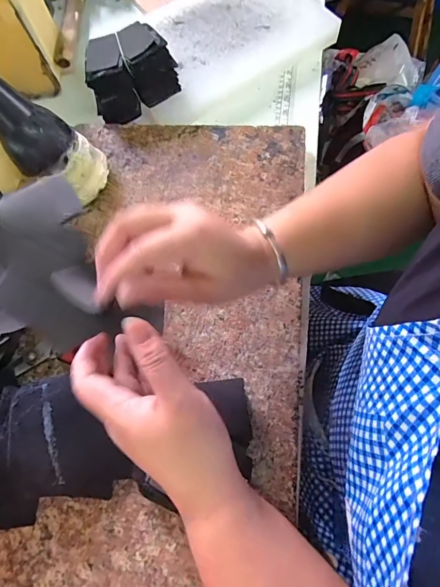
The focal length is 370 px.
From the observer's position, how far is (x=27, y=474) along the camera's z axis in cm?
30.4

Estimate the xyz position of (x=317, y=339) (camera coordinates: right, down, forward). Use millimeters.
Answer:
(122, 57, 462)

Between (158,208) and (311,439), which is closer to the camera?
(158,208)

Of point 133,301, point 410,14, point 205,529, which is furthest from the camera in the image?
point 410,14

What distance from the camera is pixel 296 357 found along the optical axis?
355mm

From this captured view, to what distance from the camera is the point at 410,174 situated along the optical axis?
295mm

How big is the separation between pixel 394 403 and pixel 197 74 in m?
0.481

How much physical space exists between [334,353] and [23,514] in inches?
13.86

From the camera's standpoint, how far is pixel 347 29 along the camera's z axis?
1344mm

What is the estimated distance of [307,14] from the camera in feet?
1.719

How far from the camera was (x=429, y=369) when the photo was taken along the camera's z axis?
0.174 meters

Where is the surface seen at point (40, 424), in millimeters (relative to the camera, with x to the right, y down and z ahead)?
(-152, 111, 310)

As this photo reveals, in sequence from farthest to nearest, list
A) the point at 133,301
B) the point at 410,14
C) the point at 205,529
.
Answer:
the point at 410,14
the point at 133,301
the point at 205,529

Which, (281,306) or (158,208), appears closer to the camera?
(158,208)

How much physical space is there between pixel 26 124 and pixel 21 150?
2.6cm

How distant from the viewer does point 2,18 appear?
0.446m

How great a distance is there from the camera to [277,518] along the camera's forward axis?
9.28 inches

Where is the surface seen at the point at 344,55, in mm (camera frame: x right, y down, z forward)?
(289, -551, 851)

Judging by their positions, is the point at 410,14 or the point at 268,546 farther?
the point at 410,14

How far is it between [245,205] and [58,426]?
0.291 meters

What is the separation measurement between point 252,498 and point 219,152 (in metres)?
0.371

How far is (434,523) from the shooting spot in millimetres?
169

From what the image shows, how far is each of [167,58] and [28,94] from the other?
0.232 metres
